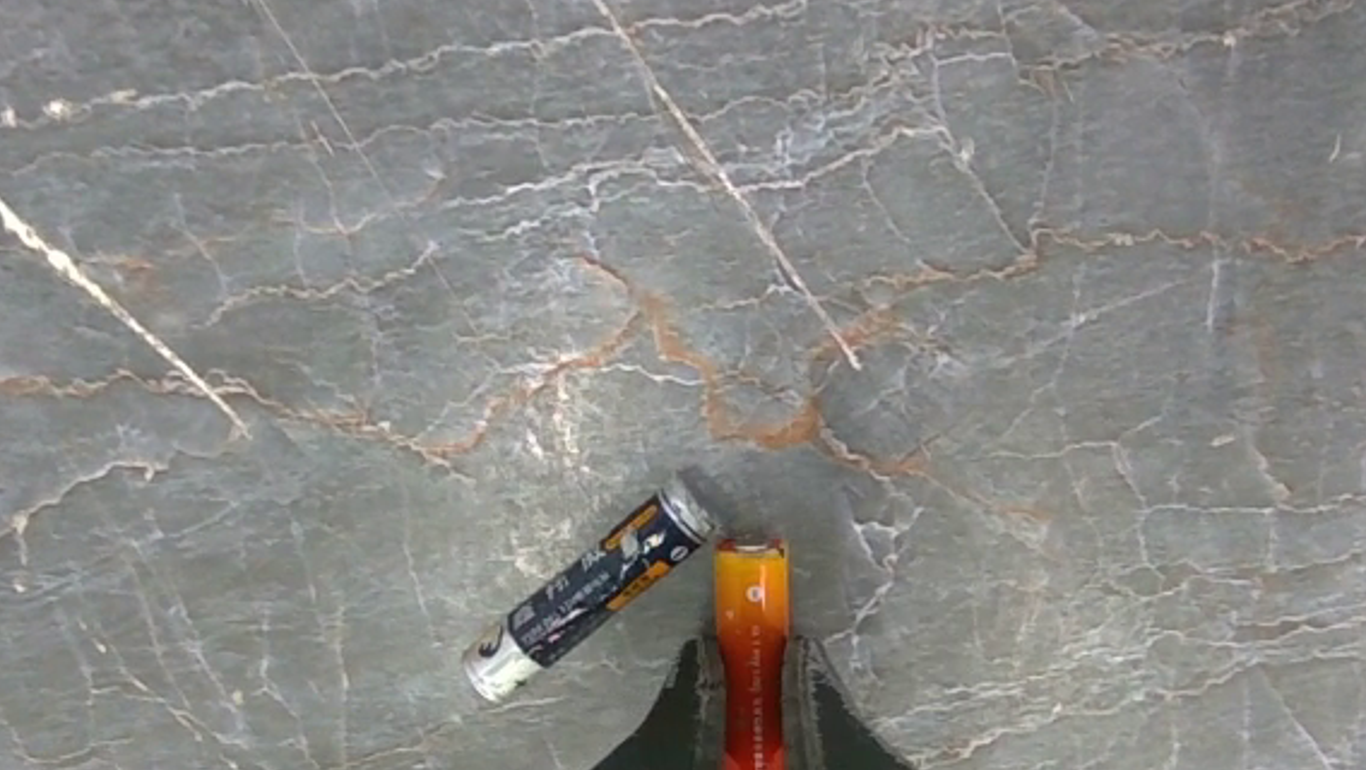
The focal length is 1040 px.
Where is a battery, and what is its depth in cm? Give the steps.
Position in the image: (657, 537)
Edges: (473, 688), (705, 496)
Apparent size = √((705 - 473)² + (688 - 496)²) = 301 px
Real size ≈ 4.3 cm
Distance from the camera = focal length · real size / apparent size = 1040 · 4.3 / 301 = 14.9 cm
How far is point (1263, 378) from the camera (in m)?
0.143
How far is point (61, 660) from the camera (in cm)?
15.9
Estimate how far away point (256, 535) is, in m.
0.154
